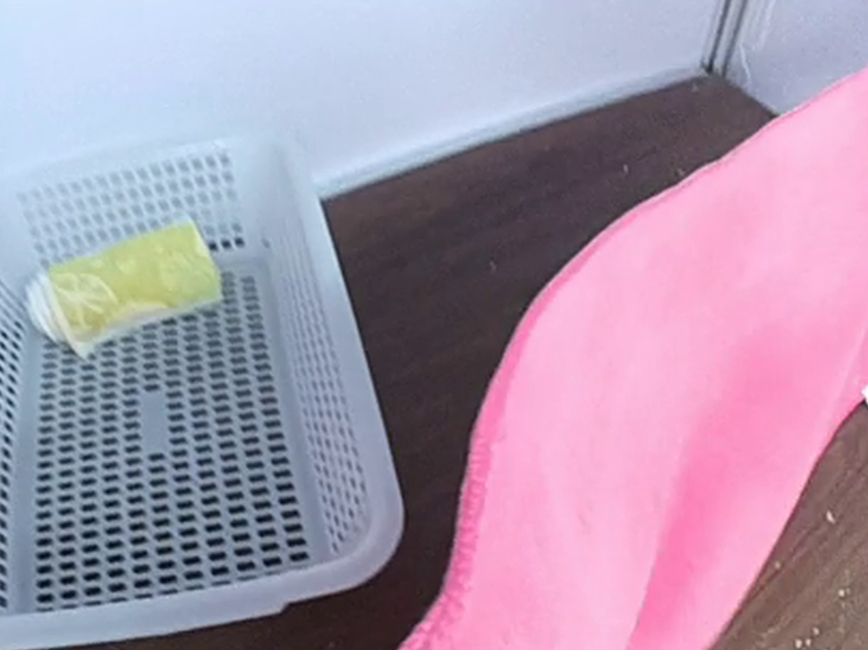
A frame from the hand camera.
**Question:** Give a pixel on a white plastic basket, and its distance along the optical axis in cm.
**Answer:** 353,467, 35.3 centimetres

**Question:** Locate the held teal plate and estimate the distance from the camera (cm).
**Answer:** Not in frame

